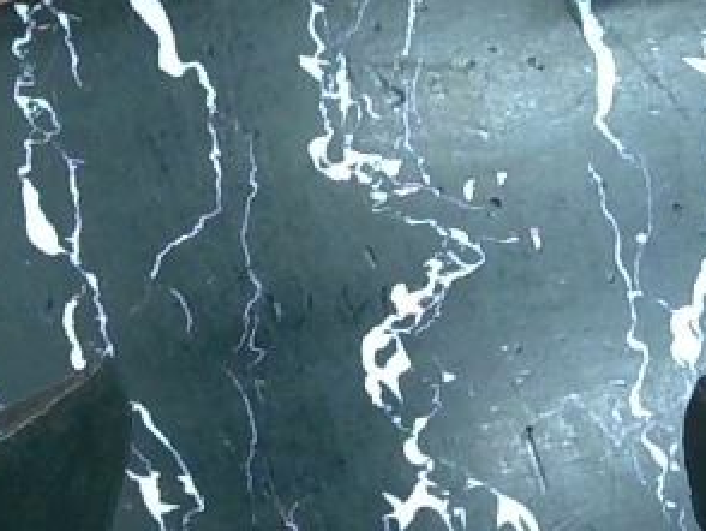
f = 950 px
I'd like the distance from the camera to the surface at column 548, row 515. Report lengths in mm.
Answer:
About 327 millimeters.
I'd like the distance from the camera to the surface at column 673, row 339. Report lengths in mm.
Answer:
About 324 millimeters.
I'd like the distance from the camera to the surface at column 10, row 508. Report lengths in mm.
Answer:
About 108 millimeters.
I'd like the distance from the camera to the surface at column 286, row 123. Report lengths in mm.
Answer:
About 322 millimeters.
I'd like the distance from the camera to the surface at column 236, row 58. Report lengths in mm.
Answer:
About 321 millimeters.
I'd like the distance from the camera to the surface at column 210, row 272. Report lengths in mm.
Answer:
About 324 millimeters.
